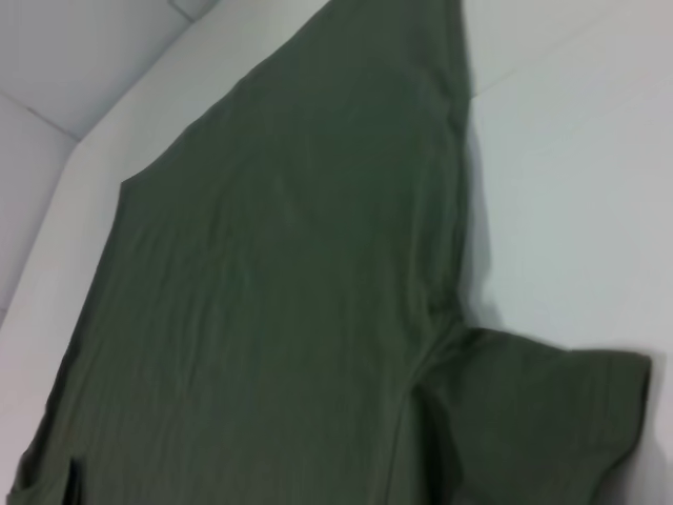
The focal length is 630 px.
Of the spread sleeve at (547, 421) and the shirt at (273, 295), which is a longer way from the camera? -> The shirt, I'd say.
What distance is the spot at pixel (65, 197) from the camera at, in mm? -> Maybe 1104 millimeters.
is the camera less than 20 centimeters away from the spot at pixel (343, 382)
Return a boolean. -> False
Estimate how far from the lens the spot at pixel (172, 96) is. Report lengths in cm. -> The depth is 91.9 centimeters.
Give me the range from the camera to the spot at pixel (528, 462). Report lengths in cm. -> Looks like 25.4 centimeters.
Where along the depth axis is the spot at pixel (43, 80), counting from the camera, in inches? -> 45.3 inches, roughly.
